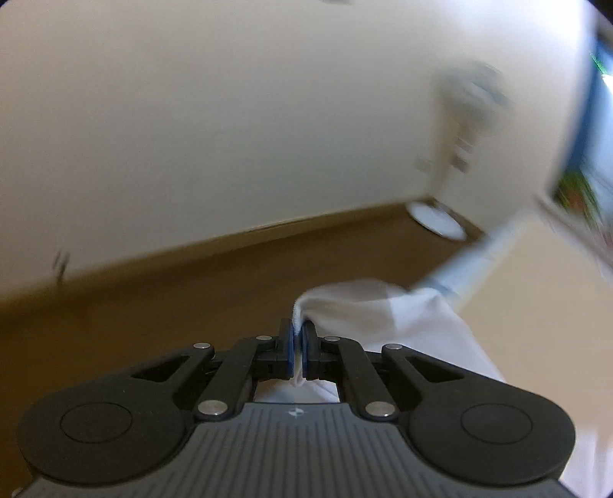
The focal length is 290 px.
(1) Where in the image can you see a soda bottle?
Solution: no soda bottle in this image
(2) Locate a brown floor with one point.
Solution: (x=172, y=290)
(3) Please tell me the depth of the pale wall at (x=229, y=114) as seen from the camera. Give it in inches.
Solution: 35.1 inches
(4) Estimate depth: the point at (x=440, y=217). Give it in inches.
Solution: 70.0 inches
(5) At what distance from the camera does the point at (x=289, y=90) appear? Give it in inches.
Solution: 37.3 inches
